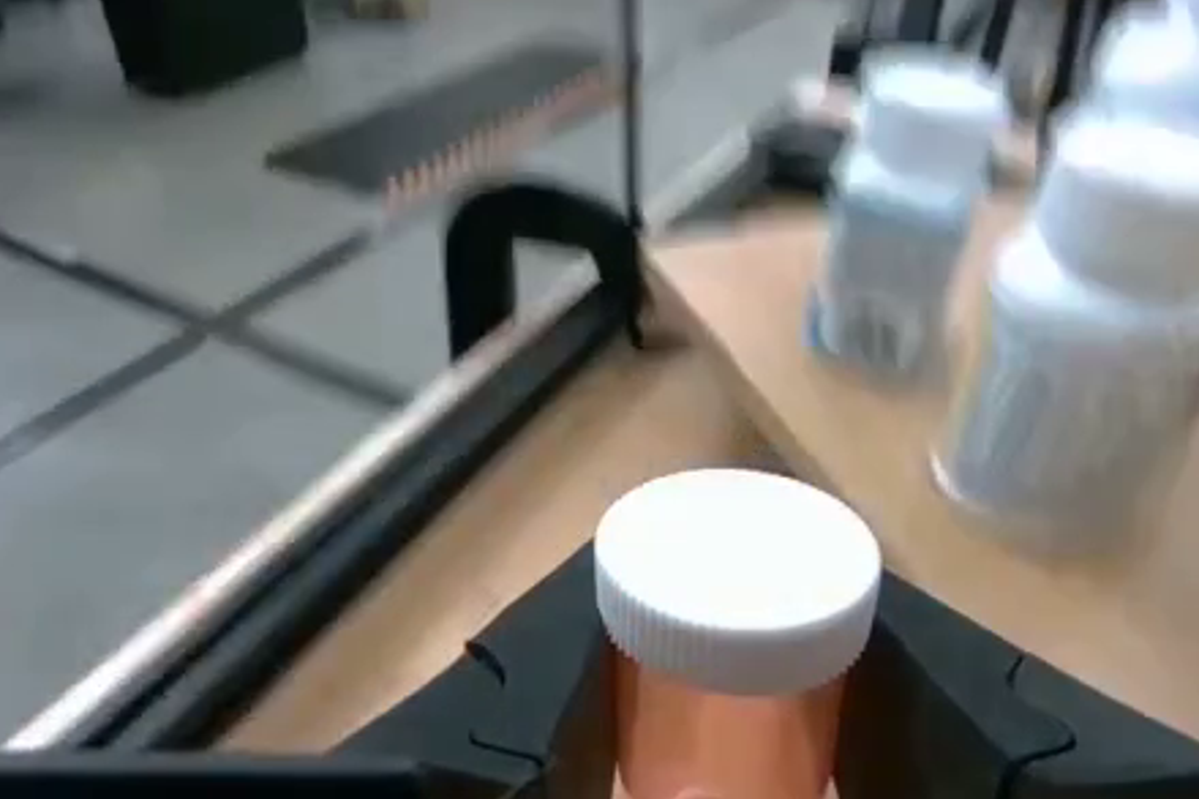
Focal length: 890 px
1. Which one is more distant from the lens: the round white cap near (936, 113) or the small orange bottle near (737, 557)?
the round white cap
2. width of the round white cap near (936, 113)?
approx. 3.8 centimetres
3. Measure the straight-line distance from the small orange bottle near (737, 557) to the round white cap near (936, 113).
approx. 18.7 centimetres
